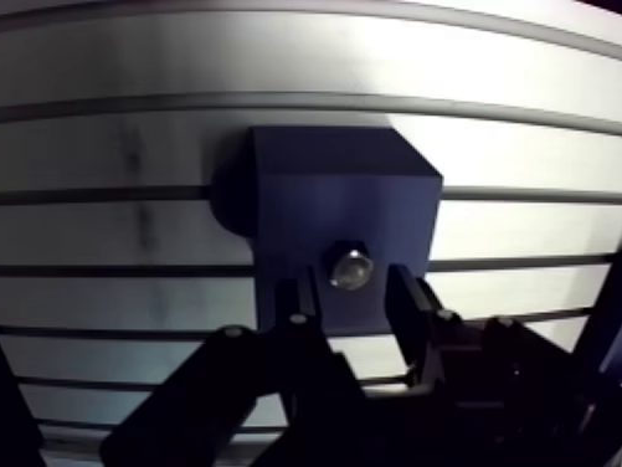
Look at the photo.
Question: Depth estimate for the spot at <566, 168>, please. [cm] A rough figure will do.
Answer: It's 27 cm away.

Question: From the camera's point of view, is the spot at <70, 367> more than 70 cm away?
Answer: no

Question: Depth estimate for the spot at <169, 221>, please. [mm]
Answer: Close to 255 mm.

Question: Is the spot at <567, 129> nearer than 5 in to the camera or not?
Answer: no

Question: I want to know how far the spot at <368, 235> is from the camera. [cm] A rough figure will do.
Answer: Around 19 cm.

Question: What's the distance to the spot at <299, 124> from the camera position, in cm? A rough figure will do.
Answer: The spot at <299, 124> sits about 24 cm away.

